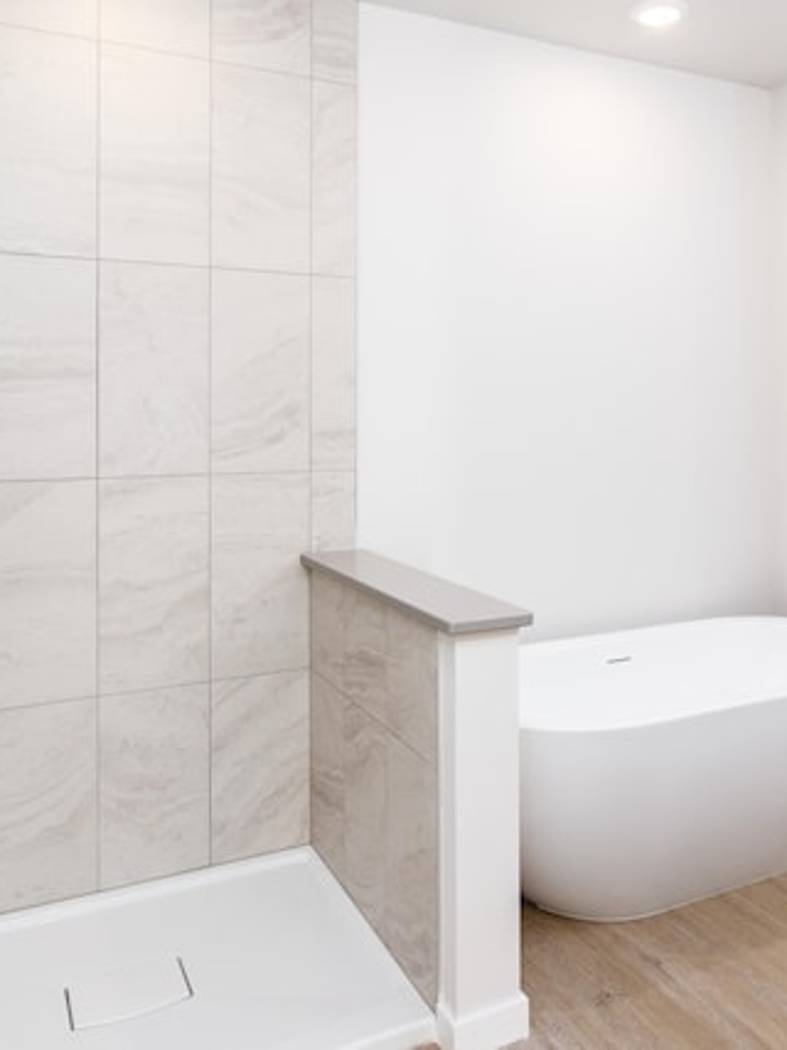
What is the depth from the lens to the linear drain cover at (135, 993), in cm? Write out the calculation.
Edge pixels: (64, 1008), (189, 973)
Physical size parallel to the image plane ≈ 30.5 cm
Apparent size = √((189 − 64)² + (1008 − 973)²) = 130 px
Focal length ≈ 950 px
Depth = focal length × physical size / apparent size = 950 × 30.5 / 130 = 222.9 cm
